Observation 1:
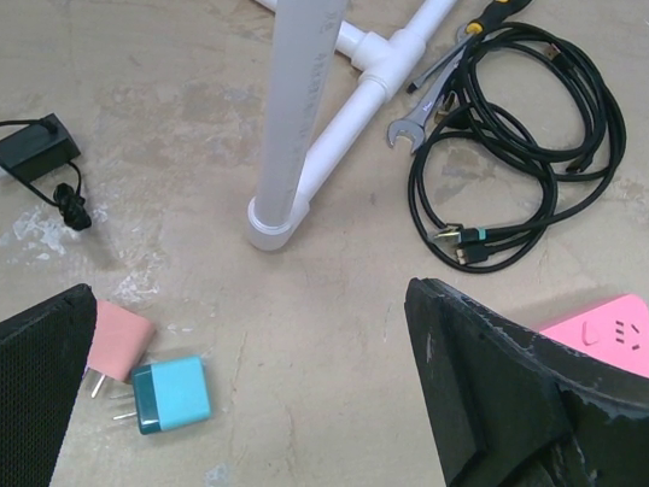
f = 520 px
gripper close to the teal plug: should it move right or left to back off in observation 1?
right

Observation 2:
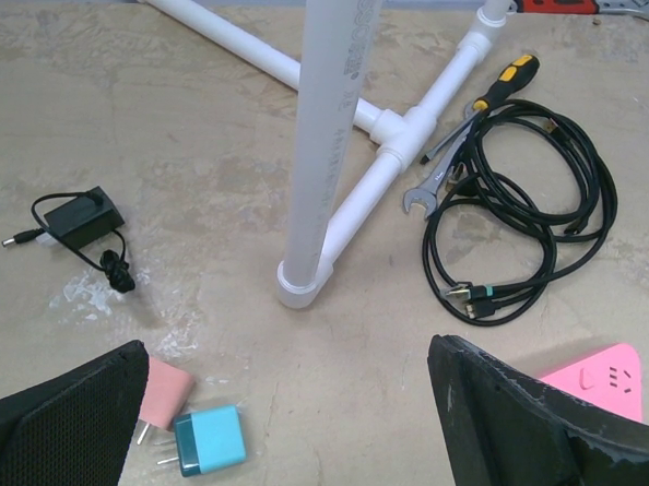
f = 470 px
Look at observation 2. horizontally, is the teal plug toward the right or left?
left

